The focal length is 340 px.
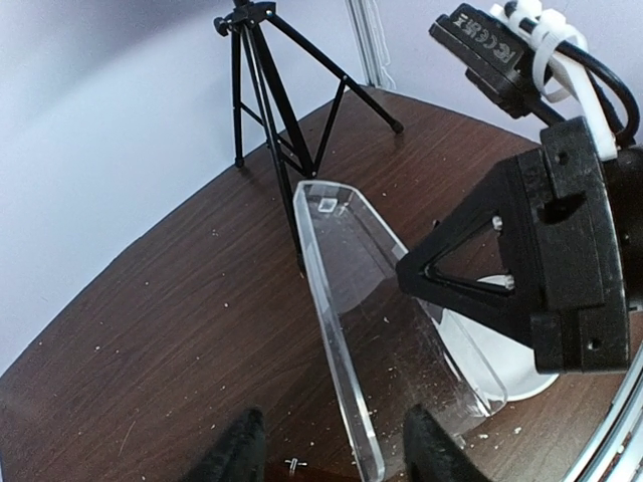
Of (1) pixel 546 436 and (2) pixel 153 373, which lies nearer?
(1) pixel 546 436

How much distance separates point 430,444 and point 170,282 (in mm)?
496

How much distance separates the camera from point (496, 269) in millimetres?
352

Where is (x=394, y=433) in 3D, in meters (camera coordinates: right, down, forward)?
(0.025, 0.071, 0.117)

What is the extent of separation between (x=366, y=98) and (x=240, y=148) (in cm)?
24.1

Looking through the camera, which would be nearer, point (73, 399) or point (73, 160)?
point (73, 399)

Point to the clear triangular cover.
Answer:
(364, 287)

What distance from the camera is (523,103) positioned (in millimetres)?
107

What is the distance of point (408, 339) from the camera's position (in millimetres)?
148

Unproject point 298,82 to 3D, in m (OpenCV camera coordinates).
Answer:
(-0.067, -0.351, 0.645)

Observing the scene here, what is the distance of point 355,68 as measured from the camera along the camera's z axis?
0.707 metres

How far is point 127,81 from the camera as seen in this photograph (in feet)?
1.461

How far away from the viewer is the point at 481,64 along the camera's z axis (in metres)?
0.106

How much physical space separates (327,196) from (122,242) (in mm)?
562

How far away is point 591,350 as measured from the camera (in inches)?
2.51

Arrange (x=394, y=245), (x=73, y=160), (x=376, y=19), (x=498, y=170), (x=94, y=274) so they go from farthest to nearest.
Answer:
(x=376, y=19) → (x=94, y=274) → (x=73, y=160) → (x=394, y=245) → (x=498, y=170)

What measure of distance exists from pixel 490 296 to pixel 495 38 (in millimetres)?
98

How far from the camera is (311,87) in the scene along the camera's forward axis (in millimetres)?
668
